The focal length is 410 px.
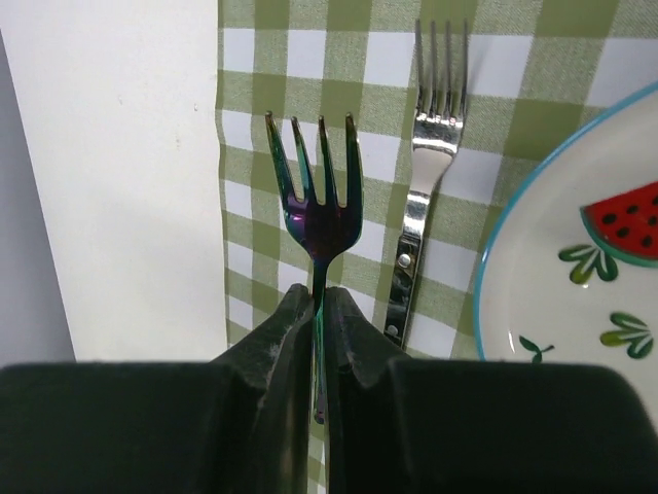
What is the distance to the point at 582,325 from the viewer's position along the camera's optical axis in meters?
0.175

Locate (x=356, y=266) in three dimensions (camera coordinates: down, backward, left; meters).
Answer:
(0.013, -0.244, -0.018)

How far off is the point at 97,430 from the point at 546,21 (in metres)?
0.191

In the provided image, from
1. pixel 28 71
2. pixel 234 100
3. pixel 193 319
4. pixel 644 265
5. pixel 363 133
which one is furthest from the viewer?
pixel 28 71

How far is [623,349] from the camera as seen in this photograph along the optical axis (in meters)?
0.169

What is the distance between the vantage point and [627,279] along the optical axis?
0.161m

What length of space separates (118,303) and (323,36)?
366 mm

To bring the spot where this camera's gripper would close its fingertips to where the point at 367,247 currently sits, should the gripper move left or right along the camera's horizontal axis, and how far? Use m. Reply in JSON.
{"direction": "right", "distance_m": 0.026}

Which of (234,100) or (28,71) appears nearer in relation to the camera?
(234,100)

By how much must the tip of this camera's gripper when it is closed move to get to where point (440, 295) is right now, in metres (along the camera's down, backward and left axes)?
(0.009, -0.069, -0.064)

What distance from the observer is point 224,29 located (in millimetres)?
244

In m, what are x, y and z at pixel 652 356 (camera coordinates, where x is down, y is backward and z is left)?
(0.046, -0.164, -0.134)

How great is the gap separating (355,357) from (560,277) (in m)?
0.135

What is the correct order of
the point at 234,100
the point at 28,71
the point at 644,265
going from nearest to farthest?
the point at 644,265, the point at 234,100, the point at 28,71

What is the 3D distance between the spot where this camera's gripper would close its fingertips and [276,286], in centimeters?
14.4

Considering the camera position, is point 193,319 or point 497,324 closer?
point 497,324

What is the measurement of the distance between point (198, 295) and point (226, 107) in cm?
16.5

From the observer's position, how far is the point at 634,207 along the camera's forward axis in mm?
152

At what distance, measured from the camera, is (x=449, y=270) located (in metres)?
0.210

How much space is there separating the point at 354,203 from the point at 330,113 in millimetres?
112

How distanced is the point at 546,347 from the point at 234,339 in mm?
236

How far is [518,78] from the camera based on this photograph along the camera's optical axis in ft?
0.546

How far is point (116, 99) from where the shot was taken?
0.328 m

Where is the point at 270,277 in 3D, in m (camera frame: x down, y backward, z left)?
(0.024, -0.289, 0.040)

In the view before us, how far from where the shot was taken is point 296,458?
0.220ft

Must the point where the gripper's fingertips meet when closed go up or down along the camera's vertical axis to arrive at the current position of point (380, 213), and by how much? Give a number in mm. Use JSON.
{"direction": "up", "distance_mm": 35}

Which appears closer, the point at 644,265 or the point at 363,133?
the point at 644,265
